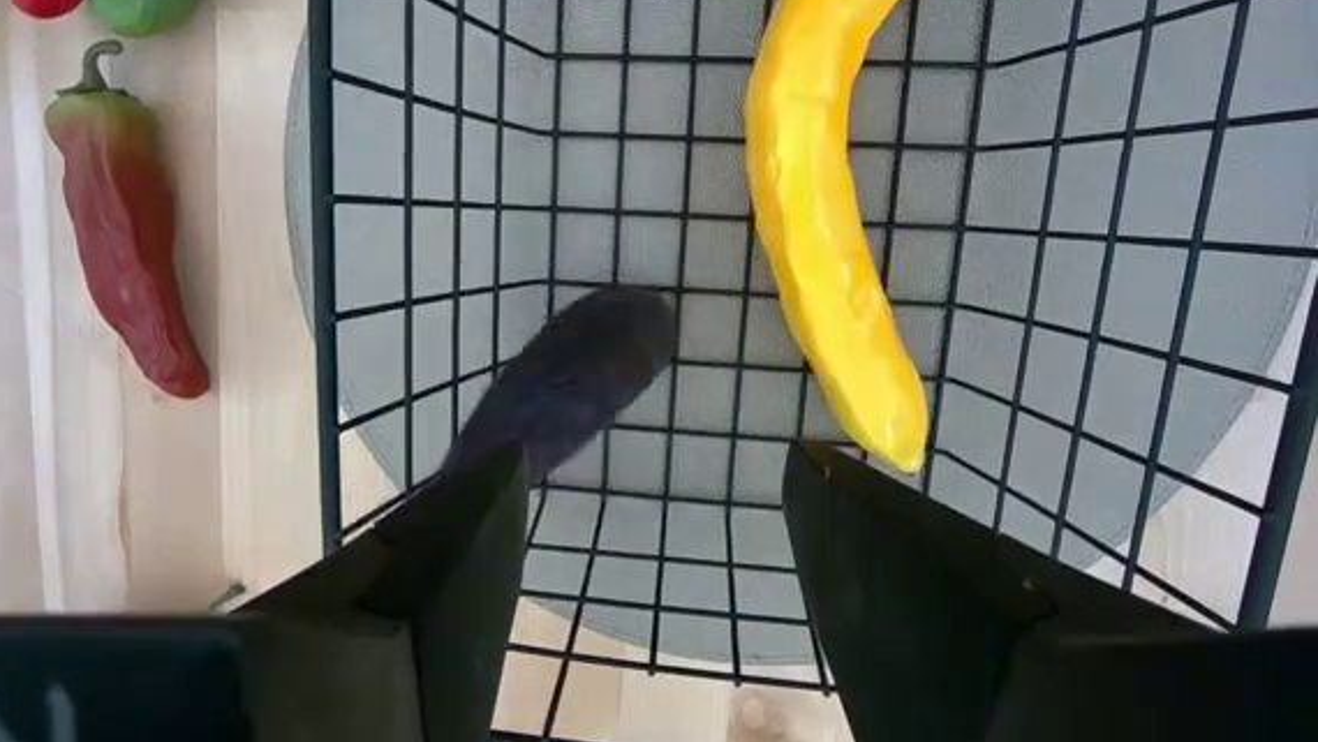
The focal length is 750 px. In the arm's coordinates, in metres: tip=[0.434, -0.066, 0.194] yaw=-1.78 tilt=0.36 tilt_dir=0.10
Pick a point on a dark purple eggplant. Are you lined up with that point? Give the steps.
Dark purple eggplant: at (632, 334)
Going straight down, the gripper lands at: (667, 396)
Gap right in the image: about -0.011 m
Gap up in the image: about 0.024 m
Image right, in the arm's axes = (cos(yaw), sin(yaw)) = (cos(-1.78), sin(-1.78)) = (-0.208, -0.978)
Image up, in the arm's axes = (-sin(yaw), cos(yaw)) = (0.978, -0.208)
Move = gap right * image right + gap up * image up = -0.011 * (-0.208, -0.978) + 0.024 * (0.978, -0.208) = (0.026, 0.006) m
New position = tip + move = (0.434, -0.066) + (0.026, 0.006) = (0.460, -0.060) m
Length of the move = sqrt(0.026^2 + 0.006^2) = 0.027 m
Lined up (within 0.02 m)? 0.027 >= 0.02, so no
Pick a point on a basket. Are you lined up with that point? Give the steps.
Basket: at (1083, 137)
Going straight down, the gripper lands at: (667, 396)
Gap right in the image: about 0.140 m
Gap up in the image: about 0.090 m
Image right, in the arm's axes = (cos(yaw), sin(yaw)) = (cos(-1.78), sin(-1.78)) = (-0.208, -0.978)
Image up, in the arm's axes = (-sin(yaw), cos(yaw)) = (0.978, -0.208)
Move = gap right * image right + gap up * image up = 0.140 * (-0.208, -0.978) + 0.090 * (0.978, -0.208) = (0.059, -0.156) m
New position = tip + move = (0.434, -0.066) + (0.059, -0.156) = (0.493, -0.222) m
Length of the move = sqrt(0.059^2 + (-0.156)^2) = 0.167 m
Lined up (within 0.02 m)? 0.167 >= 0.02, so no
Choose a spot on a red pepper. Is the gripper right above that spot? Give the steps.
Red pepper: at (98, 119)
Going straight down, the gripper lands at: (667, 396)
Gap right in the image: about -0.208 m
Gap up in the image: about 0.104 m
Image right, in the arm's axes = (cos(yaw), sin(yaw)) = (cos(-1.78), sin(-1.78)) = (-0.208, -0.978)
Image up, in the arm's axes = (-sin(yaw), cos(yaw)) = (0.978, -0.208)
Move = gap right * image right + gap up * image up = -0.208 * (-0.208, -0.978) + 0.104 * (0.978, -0.208) = (0.145, 0.182) m
New position = tip + move = (0.434, -0.066) + (0.145, 0.182) = (0.579, 0.116) m
Length of the move = sqrt(0.145^2 + 0.182^2) = 0.233 m
Lined up (within 0.02 m)? 0.233 >= 0.02, so no
